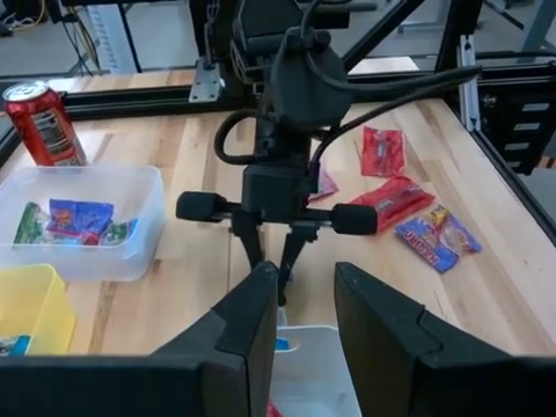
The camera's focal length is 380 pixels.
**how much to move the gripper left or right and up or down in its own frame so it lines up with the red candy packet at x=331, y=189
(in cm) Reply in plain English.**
To line the gripper up with the red candy packet at x=331, y=189 in its own frame, it should move 6.7 cm to the right and 8.6 cm down.

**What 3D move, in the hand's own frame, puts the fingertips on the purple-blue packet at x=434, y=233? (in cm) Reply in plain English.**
It's 17.6 cm to the right, 11.4 cm down and 30.0 cm forward.

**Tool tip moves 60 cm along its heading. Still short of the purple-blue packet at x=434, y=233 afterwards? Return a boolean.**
false

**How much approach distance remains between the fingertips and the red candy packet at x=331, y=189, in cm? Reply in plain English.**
Something like 38.0 cm.

